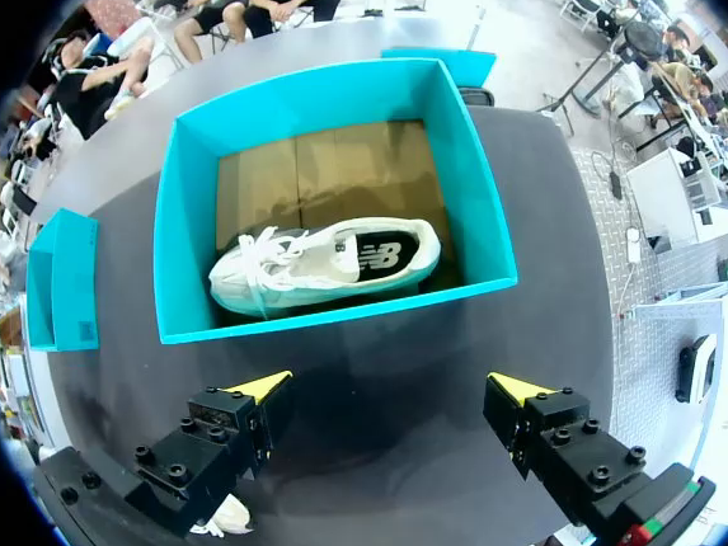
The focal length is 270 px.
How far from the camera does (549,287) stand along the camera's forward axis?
0.351 metres

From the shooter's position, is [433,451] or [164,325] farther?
[433,451]

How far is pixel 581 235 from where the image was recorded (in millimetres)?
361

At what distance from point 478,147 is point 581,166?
1.651 metres

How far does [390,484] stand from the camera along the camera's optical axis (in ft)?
1.052

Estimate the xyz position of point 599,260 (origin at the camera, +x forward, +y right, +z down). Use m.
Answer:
(0.354, 0.432, -0.027)

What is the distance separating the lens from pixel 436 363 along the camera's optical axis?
0.344 meters

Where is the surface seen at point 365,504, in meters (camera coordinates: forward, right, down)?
(0.316, -0.010, 0.378)

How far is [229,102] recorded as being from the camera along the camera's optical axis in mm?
272

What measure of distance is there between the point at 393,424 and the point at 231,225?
0.380 m

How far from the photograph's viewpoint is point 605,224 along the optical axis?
44.10 inches

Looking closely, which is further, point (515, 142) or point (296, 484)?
point (515, 142)

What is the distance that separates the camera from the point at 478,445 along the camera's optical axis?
324 millimetres

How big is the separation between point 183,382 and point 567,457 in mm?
497

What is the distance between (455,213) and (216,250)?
0.355 metres

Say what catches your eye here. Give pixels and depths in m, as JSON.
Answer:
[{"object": "white shoe", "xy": [328, 264], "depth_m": 0.266}]

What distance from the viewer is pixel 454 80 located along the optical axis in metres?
0.785

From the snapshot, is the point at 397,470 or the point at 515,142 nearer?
the point at 397,470
